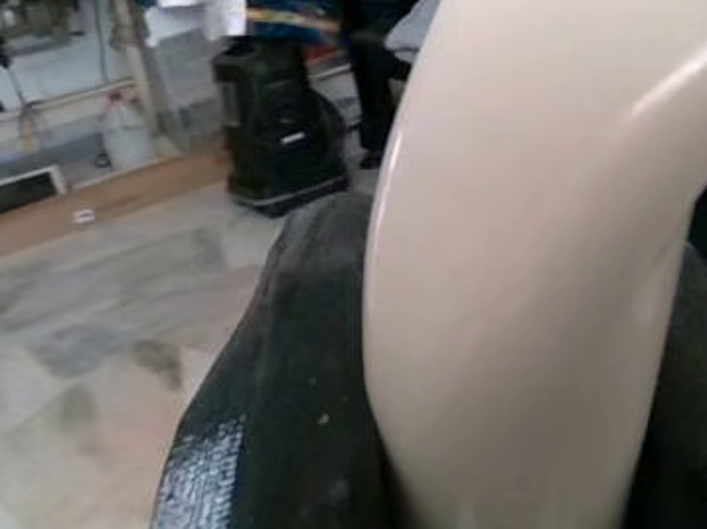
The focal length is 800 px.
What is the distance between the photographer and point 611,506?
6.2 cm

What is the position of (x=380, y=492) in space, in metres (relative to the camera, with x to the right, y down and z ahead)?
(0.002, 0.017, 0.059)

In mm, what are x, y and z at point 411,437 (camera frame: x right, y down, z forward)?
(4, 13, 59)

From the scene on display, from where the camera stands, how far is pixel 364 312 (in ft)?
0.200

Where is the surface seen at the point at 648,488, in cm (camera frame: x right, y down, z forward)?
(2.2, 1.7, 6.0)

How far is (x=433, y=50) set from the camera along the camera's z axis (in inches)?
2.56

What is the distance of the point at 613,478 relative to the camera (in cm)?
6.0

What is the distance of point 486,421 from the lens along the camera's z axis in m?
0.056

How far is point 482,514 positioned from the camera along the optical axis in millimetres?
61

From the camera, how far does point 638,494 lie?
0.062m

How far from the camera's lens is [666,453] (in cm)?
5.8

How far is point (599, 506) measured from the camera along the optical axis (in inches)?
2.41
